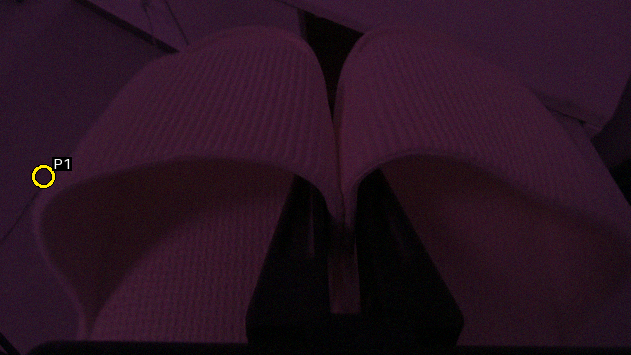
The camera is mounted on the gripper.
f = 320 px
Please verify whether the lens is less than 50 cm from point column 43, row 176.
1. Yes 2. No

2.

